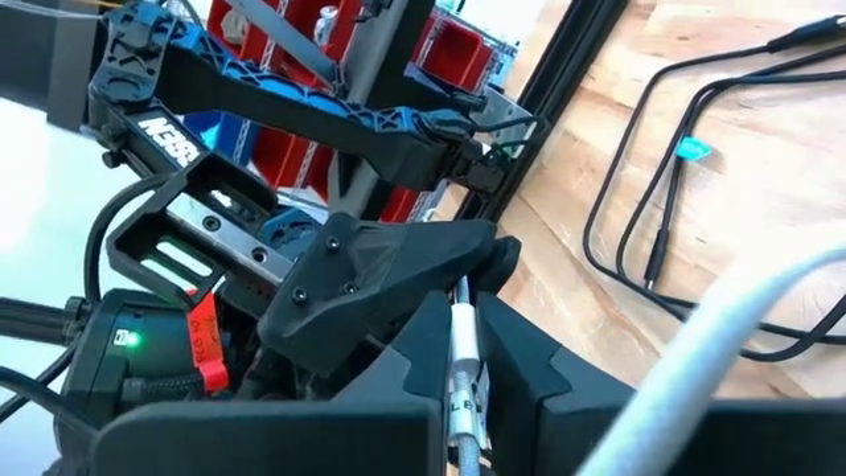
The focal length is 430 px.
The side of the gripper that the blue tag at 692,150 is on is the right.
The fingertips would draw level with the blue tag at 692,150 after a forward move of 19.8 cm.
